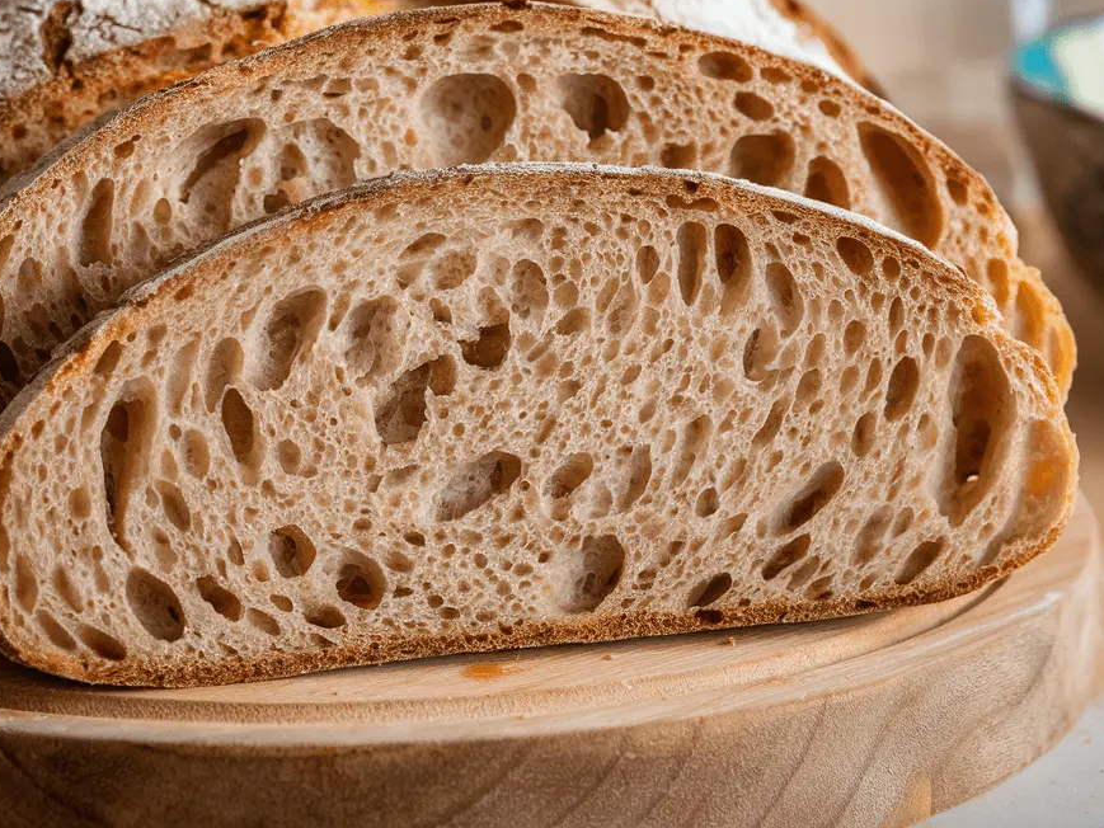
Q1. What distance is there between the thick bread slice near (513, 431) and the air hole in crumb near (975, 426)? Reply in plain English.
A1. It's about 9.4 cm.

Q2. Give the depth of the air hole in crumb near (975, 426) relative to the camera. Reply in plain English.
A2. I'd say 54.8 cm.

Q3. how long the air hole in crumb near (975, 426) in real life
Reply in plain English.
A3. 3.7 cm, roughly.

